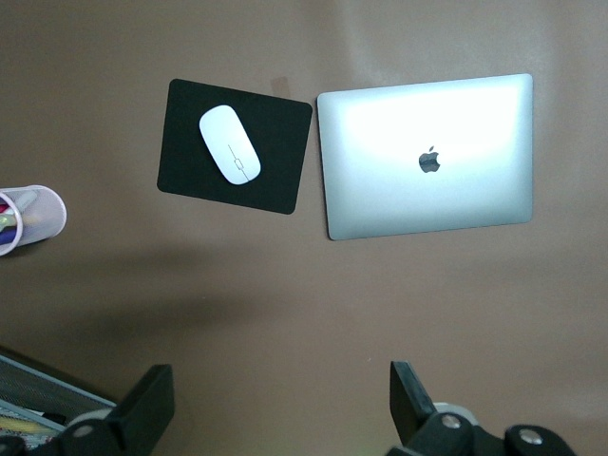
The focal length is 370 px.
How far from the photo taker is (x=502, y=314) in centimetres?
57.3

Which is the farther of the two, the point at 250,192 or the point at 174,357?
the point at 174,357

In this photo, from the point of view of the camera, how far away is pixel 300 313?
1.887ft

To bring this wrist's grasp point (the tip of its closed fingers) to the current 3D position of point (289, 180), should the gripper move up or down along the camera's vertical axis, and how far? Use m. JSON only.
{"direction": "up", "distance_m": 0.137}

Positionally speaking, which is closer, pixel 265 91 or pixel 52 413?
pixel 265 91

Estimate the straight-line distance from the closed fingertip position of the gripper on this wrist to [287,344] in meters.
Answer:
0.436

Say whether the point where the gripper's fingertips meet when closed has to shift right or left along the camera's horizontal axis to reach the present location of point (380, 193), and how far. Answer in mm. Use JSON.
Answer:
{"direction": "right", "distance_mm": 117}

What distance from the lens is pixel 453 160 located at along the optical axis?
528 millimetres

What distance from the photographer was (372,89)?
0.513 meters

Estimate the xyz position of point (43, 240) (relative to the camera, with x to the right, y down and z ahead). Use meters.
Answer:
(-0.405, 0.013, 0.559)

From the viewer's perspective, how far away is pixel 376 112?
0.518 meters

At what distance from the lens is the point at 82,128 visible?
20.90 inches

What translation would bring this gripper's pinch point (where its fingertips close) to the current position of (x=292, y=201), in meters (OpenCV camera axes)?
(-0.012, -0.107, 0.382)

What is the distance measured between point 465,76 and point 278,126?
273mm

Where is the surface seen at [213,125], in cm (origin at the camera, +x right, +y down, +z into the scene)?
(-12.9, -14.7, 50.7)

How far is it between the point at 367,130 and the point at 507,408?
0.505 metres

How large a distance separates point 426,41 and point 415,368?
0.491 metres

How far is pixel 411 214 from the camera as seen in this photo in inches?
21.36

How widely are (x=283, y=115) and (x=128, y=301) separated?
1.223ft

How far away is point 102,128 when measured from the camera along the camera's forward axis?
53.1cm

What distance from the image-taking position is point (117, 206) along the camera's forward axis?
549 millimetres

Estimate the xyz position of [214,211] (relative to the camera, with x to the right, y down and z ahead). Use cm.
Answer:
(-13.8, -3.1, 55.0)

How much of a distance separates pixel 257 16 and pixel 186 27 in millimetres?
100

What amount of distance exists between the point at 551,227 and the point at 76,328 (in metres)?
0.754

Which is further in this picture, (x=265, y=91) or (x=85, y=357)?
(x=85, y=357)
